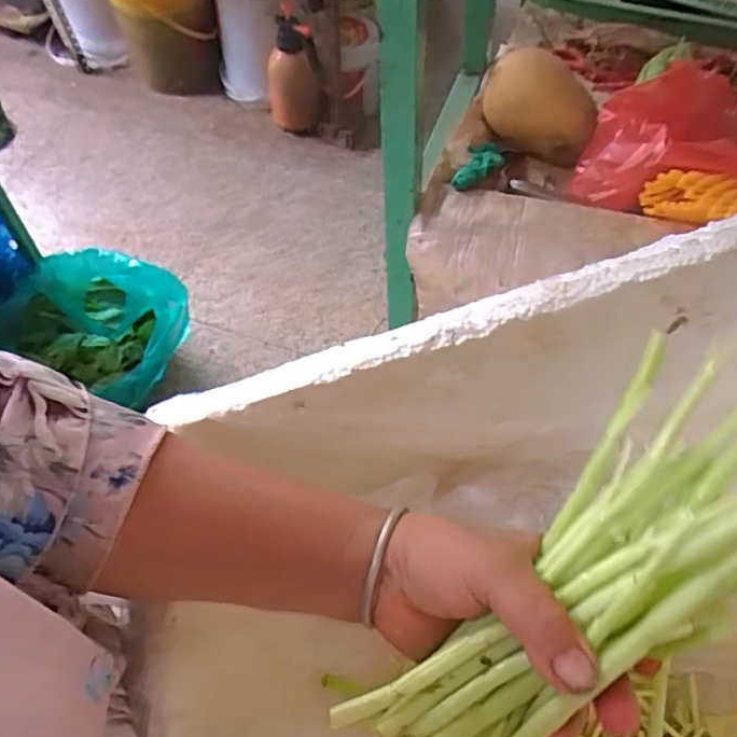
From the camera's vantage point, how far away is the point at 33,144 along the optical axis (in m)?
1.92

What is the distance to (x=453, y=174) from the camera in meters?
0.56

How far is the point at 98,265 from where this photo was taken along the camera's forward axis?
1.38m

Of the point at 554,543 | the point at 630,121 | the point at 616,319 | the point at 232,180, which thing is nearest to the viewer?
the point at 554,543

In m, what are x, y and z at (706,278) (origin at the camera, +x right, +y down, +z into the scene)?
(0.171, -0.045, 0.329)

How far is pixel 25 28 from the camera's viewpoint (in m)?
2.08

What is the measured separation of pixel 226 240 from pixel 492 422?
144.3 centimetres

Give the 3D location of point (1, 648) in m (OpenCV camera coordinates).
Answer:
(-0.115, 0.088, 0.201)

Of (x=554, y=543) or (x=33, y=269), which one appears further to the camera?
(x=33, y=269)

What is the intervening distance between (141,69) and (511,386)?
6.639ft

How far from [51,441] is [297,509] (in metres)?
0.11

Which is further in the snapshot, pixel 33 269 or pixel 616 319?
pixel 33 269

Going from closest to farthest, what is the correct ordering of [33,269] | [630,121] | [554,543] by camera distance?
[554,543] → [630,121] → [33,269]

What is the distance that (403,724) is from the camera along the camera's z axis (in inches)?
9.80

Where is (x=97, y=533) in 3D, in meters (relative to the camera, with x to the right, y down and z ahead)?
(-0.121, 0.075, 0.293)

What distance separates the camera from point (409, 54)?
423mm

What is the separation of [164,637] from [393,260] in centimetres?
37.3

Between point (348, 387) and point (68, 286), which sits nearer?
point (348, 387)

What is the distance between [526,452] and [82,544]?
276 millimetres

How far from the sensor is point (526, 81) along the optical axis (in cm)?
57.1

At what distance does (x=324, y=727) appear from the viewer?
0.37m

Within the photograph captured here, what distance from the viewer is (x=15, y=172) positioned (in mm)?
1837

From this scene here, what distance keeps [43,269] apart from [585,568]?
1354 mm
